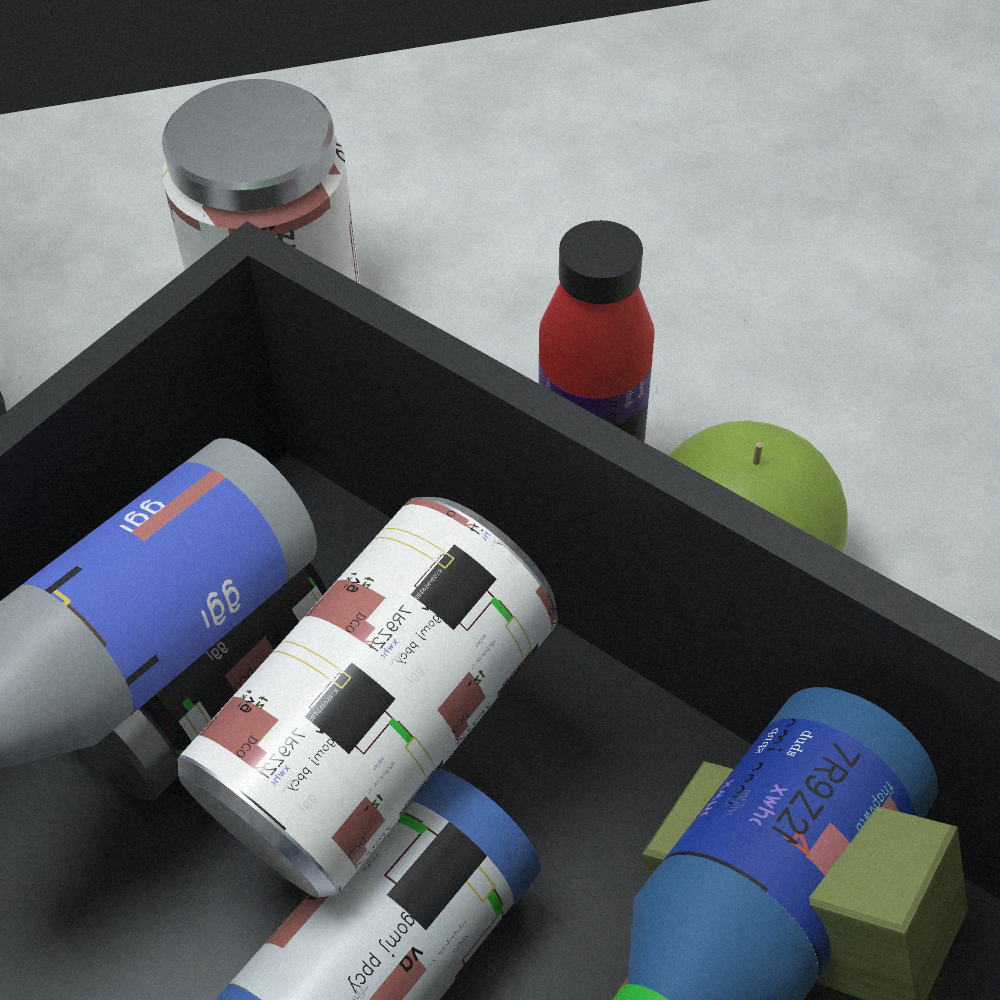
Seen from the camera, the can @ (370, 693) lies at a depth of 47 centimetres.
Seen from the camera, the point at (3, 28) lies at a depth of 217 centimetres.
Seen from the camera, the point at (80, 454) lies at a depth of 55 centimetres.
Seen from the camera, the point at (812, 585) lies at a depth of 48 centimetres.
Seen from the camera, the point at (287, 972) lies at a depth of 47 centimetres.
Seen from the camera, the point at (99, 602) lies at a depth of 47 centimetres.
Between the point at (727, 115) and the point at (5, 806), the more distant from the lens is the point at (727, 115).
